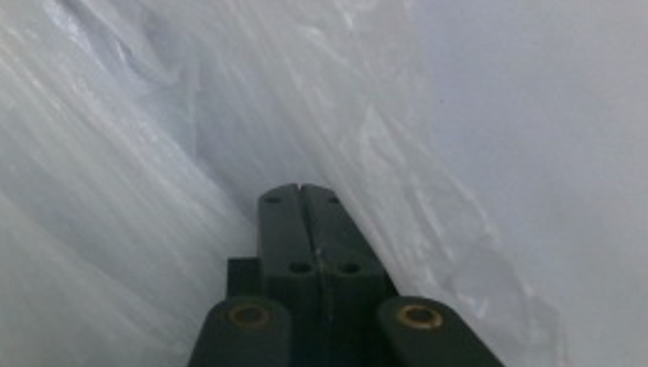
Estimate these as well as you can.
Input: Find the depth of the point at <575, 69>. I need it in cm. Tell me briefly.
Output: In camera coordinates, the point at <575, 69> has a depth of 14.7 centimeters.
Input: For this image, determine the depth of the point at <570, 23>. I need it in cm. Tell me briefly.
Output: The range from the camera to the point at <570, 23> is 14.8 centimeters.
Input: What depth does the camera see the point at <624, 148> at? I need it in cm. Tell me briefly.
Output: From where the picture was taken, the point at <624, 148> is about 14.8 centimeters away.
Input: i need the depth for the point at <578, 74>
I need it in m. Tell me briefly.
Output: In camera coordinates, the point at <578, 74> has a depth of 0.147 meters.
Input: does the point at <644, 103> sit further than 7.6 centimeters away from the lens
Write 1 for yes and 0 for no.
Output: 1
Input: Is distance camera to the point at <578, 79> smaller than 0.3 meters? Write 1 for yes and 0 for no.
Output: 1
